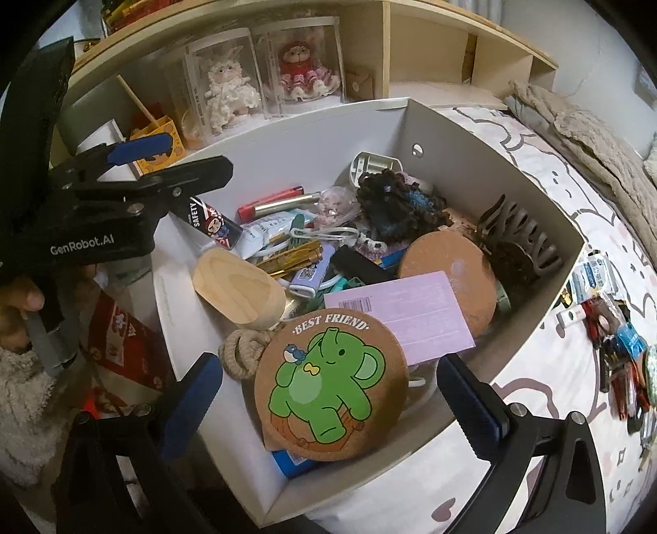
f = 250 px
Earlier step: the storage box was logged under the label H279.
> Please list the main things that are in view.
In view are a white box of small items, round coasters, a purple card, hair clips, two dolls in clear cases, a wooden shelf, patterned bedding and a black gripper.
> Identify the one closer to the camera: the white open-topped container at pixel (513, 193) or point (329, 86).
the white open-topped container at pixel (513, 193)
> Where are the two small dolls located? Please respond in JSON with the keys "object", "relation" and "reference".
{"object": "two small dolls", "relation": "in", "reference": "clear display cases"}
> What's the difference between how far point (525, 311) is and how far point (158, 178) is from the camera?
77 millimetres
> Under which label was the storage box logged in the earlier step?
The storage box was logged under the label H279.
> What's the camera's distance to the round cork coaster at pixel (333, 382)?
138 millimetres
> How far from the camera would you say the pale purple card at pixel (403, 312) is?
169 millimetres
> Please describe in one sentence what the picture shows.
A black gripper is held over a white box filled with assorted small items, which sits on patterned bedding in front of a wooden shelf.
